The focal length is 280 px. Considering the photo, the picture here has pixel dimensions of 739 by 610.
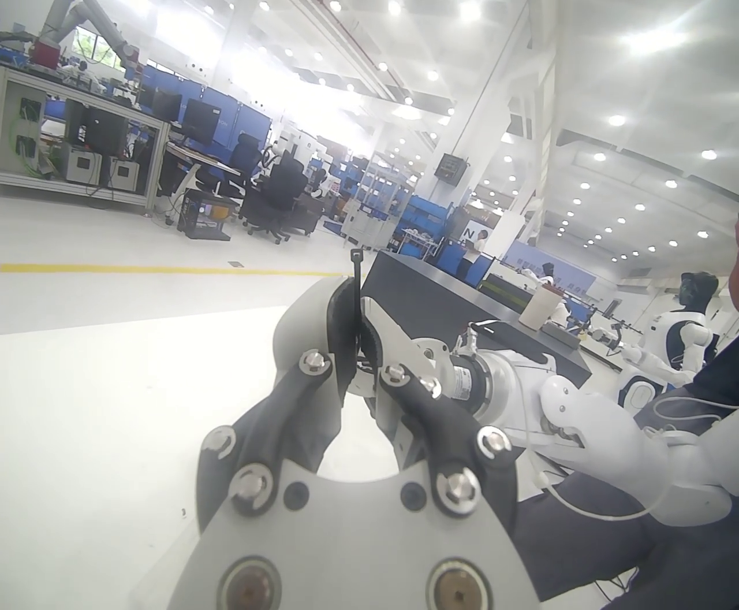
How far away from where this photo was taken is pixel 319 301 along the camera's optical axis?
13.3 centimetres

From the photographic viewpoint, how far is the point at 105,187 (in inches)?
99.96

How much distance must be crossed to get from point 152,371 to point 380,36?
776.8 cm

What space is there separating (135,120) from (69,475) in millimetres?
3358

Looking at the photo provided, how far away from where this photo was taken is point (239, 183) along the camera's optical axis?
3.707 metres

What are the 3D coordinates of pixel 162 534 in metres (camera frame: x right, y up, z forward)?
(-0.193, -0.224, 0.251)

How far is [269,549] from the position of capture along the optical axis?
0.195ft

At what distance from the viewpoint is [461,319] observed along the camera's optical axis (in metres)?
1.104

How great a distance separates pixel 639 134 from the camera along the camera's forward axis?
4.590 metres

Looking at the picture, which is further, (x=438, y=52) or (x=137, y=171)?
(x=438, y=52)

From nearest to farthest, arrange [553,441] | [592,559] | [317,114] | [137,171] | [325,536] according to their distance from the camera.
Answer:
[325,536] < [553,441] < [592,559] < [137,171] < [317,114]

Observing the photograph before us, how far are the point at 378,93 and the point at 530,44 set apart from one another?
3.817 meters

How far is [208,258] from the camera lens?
2.667 metres

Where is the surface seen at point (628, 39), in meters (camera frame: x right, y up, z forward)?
(3.668, 3.617, 3.180)

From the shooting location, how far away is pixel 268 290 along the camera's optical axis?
261.5cm

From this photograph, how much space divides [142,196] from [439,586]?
3.782m

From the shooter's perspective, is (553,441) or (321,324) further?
(553,441)

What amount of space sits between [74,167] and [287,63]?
21.630 ft

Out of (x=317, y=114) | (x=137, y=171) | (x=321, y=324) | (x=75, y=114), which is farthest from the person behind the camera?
(x=317, y=114)

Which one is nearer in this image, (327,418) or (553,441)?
(327,418)

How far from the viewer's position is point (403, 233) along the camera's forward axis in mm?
5778

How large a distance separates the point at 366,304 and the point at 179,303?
210.8cm

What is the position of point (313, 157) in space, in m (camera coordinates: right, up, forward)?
(-0.943, 2.998, 5.564)
